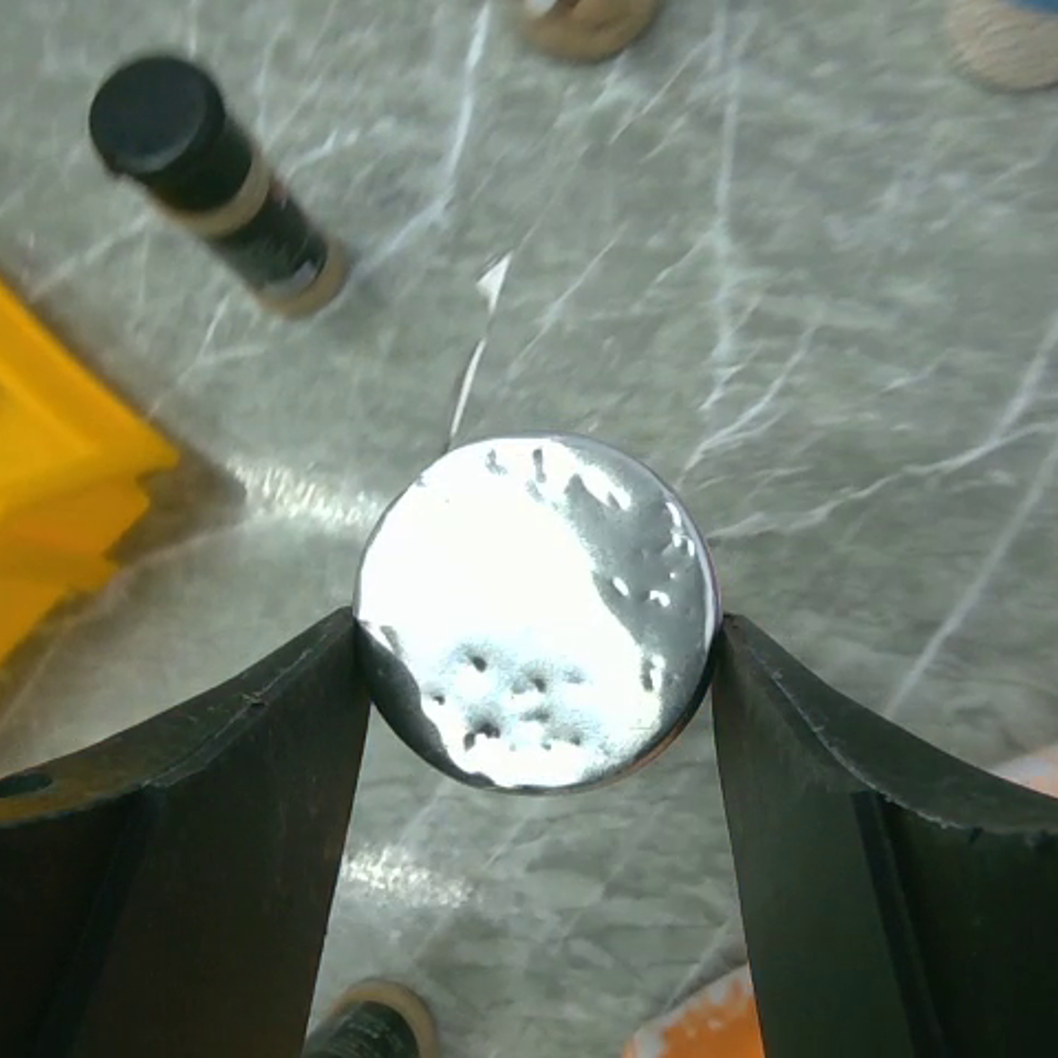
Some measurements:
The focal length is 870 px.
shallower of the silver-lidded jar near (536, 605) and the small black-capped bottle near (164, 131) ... The silver-lidded jar.
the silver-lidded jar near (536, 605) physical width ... 5.7 cm.
